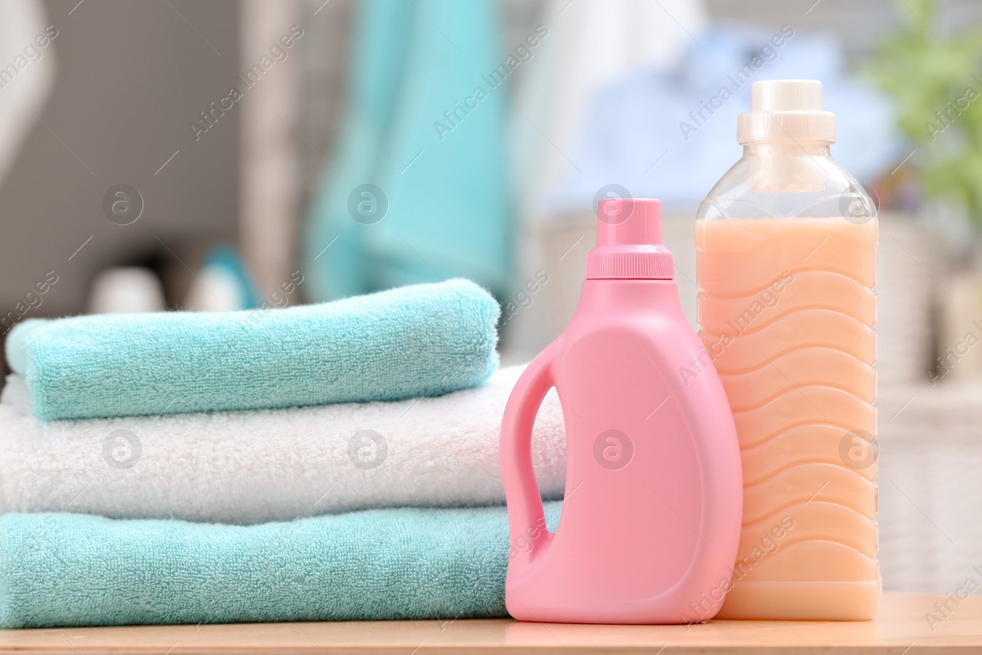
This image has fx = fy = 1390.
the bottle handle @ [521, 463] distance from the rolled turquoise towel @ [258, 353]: 6.2 inches
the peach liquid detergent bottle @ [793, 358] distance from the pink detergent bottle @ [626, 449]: 4.0 inches
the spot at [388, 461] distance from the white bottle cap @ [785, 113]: 11.2 inches
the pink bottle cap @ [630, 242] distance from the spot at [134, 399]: 11.2 inches
